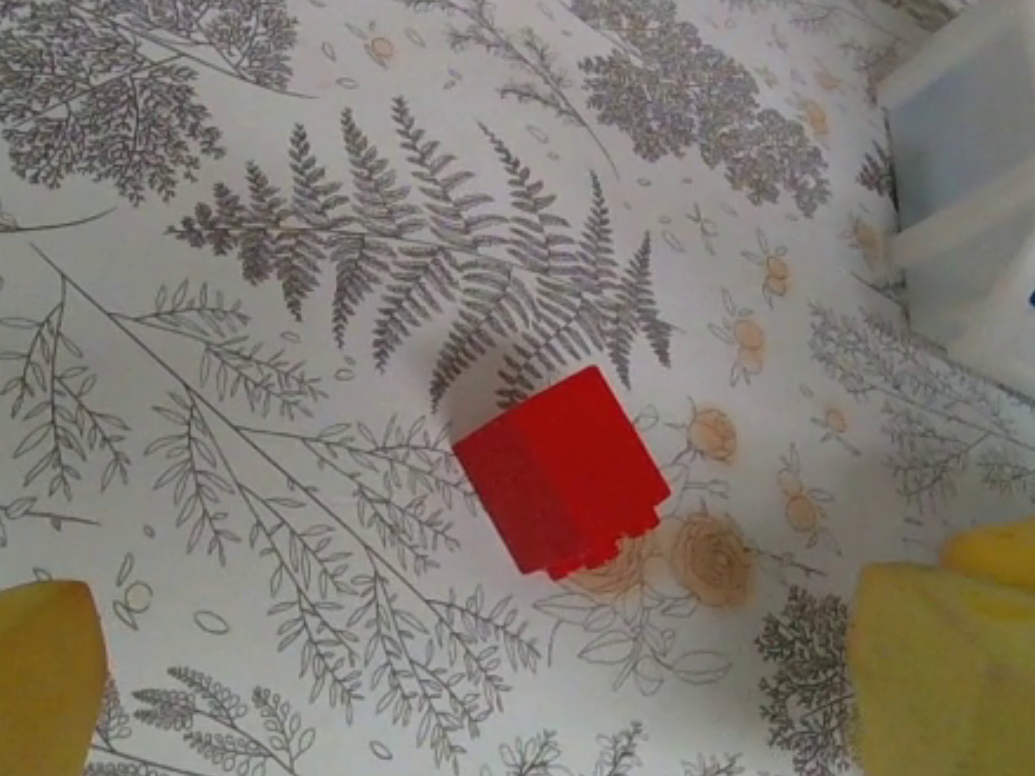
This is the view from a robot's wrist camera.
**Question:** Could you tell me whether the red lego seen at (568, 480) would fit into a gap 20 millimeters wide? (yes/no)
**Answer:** no

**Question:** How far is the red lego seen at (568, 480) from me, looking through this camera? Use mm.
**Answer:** 219 millimeters

